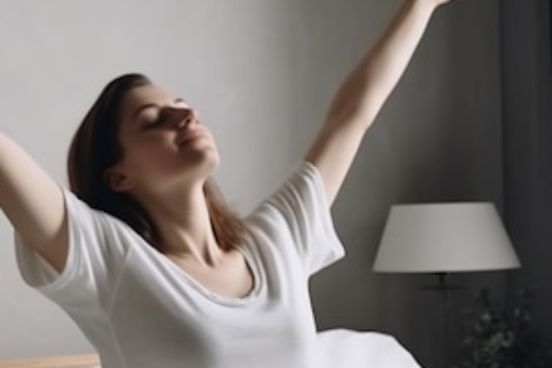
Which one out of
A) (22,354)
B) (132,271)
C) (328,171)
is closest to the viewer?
(132,271)

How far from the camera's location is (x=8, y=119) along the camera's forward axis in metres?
3.09

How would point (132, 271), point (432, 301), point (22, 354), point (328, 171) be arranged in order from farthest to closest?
1. point (432, 301)
2. point (22, 354)
3. point (328, 171)
4. point (132, 271)

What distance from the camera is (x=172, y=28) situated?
3368mm

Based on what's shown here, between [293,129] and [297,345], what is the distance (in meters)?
1.61

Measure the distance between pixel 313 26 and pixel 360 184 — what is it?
46cm

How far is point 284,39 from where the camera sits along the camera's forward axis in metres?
3.60

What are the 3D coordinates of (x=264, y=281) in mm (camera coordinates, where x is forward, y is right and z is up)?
(2092, -19, -155)

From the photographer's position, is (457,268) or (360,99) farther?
(457,268)

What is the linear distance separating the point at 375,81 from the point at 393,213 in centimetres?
118

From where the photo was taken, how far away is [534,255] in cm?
397

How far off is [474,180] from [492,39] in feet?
1.42

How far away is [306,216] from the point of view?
2.25 metres

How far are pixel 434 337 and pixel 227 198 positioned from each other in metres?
0.86

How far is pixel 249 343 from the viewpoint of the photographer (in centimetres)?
197

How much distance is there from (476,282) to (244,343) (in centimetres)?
214

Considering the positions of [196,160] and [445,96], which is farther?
[445,96]

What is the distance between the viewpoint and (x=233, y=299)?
2.02 metres

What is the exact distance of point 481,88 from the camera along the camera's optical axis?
158 inches

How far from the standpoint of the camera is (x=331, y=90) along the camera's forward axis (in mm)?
3670

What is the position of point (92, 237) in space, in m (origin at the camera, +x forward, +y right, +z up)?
(1.90, -0.27, -0.08)

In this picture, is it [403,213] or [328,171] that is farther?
[403,213]

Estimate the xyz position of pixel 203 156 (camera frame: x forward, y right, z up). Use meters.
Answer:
(2.04, -0.11, 0.04)
